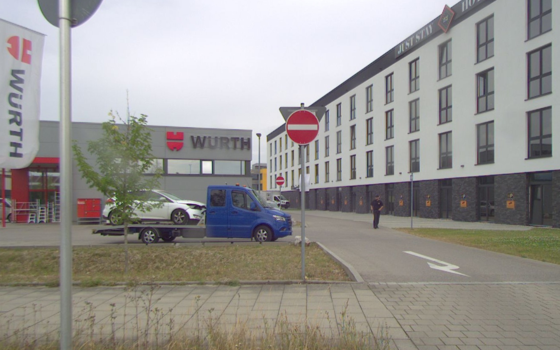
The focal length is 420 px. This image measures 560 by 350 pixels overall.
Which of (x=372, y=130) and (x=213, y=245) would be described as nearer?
(x=213, y=245)

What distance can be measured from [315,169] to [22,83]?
4756cm

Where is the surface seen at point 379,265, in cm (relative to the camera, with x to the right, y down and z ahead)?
(202, 177, 838)

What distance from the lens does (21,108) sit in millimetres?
12617

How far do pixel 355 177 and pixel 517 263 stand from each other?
121 ft

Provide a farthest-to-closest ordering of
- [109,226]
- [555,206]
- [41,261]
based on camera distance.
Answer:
[555,206]
[109,226]
[41,261]

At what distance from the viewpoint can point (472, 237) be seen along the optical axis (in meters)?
15.0

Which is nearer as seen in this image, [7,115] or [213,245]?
[7,115]

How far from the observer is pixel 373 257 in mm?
10040

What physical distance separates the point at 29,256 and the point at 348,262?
39.7 ft

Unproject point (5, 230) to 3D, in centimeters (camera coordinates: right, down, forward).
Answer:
(-1548, 301, 2448)

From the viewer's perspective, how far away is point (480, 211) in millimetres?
26450

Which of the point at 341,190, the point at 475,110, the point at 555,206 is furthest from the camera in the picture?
the point at 341,190

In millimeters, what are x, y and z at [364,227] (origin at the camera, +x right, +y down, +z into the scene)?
(4565, 2706, 22468)

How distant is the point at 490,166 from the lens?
25545 millimetres

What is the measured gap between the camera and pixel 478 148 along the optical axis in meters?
26.7

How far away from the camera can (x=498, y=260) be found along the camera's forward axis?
29.6ft

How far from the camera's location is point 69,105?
2433mm

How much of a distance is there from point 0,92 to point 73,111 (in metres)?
11.6

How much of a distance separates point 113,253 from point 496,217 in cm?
2162

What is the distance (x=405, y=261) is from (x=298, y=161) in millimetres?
57437

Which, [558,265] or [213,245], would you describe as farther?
[213,245]

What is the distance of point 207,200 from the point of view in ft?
54.4
